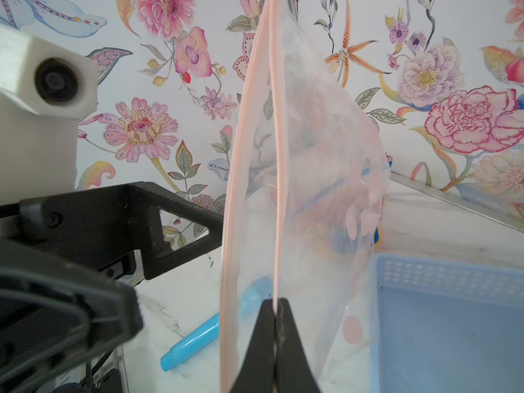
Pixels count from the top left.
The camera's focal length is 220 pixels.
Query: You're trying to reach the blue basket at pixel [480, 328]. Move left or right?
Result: Right.
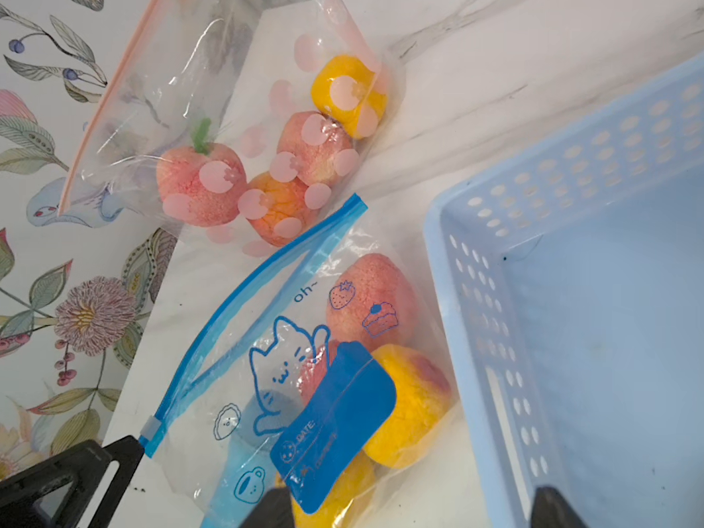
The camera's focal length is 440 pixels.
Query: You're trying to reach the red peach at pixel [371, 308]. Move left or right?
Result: Left.
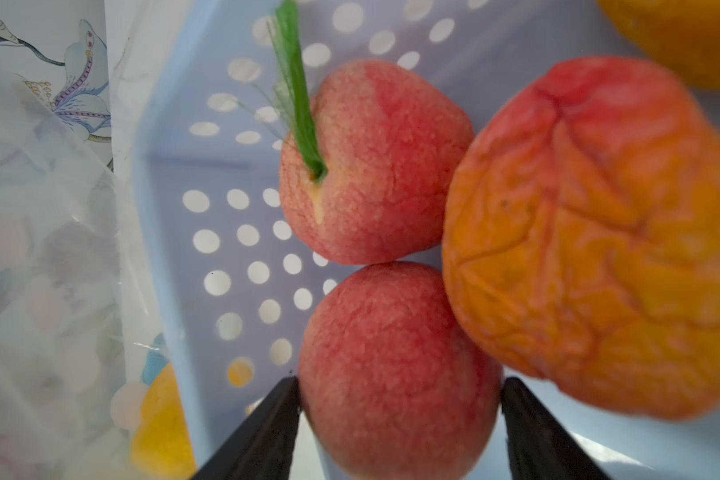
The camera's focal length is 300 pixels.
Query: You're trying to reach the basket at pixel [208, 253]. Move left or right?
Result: Left.
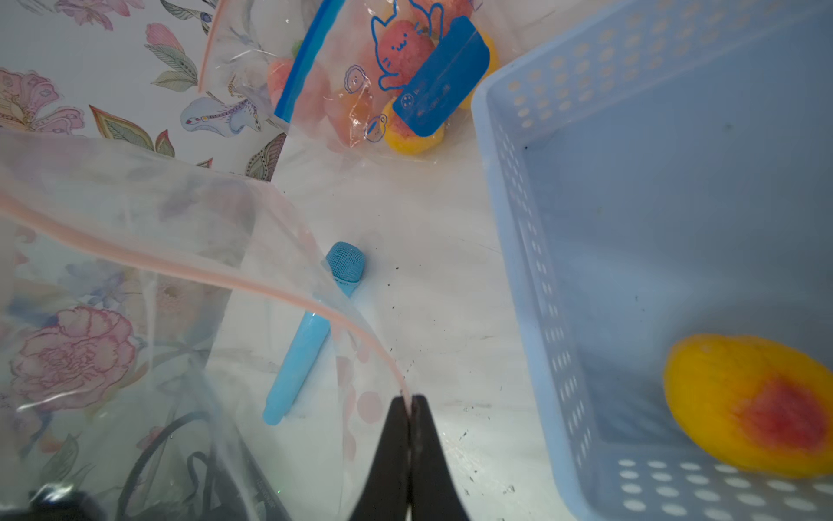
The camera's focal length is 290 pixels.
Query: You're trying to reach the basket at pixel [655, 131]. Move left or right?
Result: Right.
